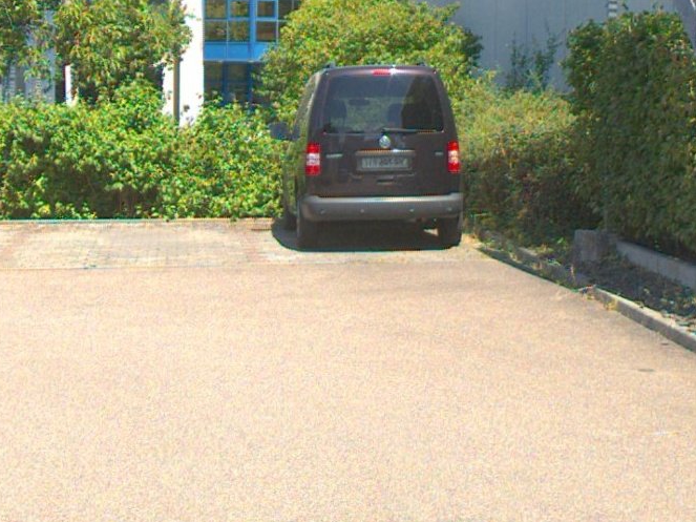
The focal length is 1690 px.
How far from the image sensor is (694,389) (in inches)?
378

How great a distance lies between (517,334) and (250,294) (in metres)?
3.00

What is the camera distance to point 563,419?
8.79m

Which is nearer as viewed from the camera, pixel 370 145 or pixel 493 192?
pixel 370 145

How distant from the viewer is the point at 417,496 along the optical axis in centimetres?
704

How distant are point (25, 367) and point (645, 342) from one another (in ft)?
13.2

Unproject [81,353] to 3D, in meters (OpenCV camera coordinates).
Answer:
(-1.74, 0.57, 11.05)

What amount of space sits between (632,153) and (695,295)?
2218 millimetres

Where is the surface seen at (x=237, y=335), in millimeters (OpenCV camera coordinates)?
(-759, 487, 11760)

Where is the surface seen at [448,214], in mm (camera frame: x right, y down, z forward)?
(1035, -455, 17478)

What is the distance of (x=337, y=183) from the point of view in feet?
56.7

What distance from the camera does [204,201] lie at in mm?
21581

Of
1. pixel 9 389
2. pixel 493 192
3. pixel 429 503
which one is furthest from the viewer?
pixel 493 192

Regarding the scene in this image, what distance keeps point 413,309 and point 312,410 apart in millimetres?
4063

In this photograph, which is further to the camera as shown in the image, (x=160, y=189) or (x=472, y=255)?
(x=160, y=189)

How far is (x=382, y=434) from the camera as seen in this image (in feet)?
27.2

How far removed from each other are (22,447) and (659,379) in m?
3.82

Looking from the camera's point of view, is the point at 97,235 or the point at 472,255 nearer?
the point at 472,255

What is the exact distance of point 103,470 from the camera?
24.5ft

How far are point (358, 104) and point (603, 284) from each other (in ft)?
14.4

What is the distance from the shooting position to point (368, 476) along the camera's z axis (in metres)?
7.28

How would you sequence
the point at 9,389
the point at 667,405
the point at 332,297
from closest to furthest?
the point at 667,405
the point at 9,389
the point at 332,297

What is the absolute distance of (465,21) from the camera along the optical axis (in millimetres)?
35682
